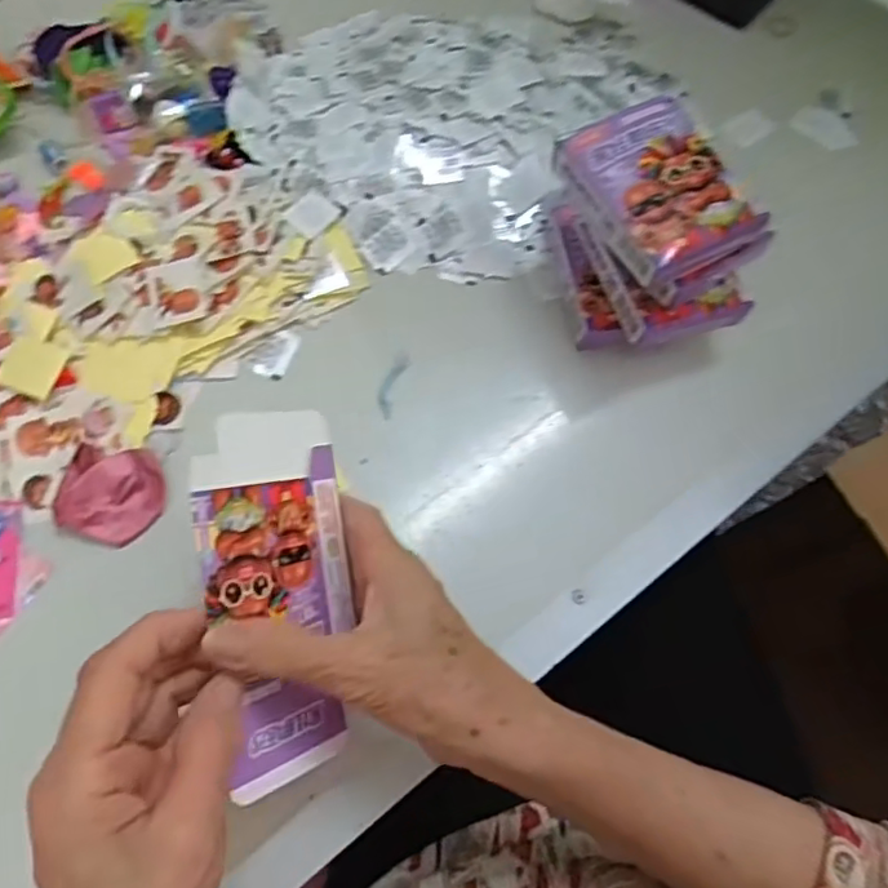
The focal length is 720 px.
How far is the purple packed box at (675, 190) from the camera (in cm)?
37.0
